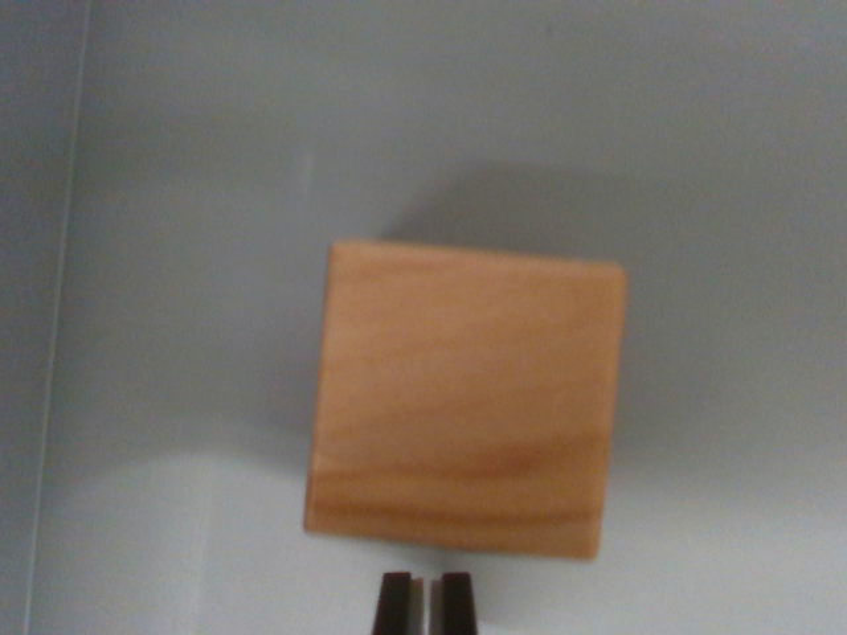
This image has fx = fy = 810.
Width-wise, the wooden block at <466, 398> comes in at 43 millimetres.
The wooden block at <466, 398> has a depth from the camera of 117 millimetres.
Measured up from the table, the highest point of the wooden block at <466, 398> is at 42 millimetres.
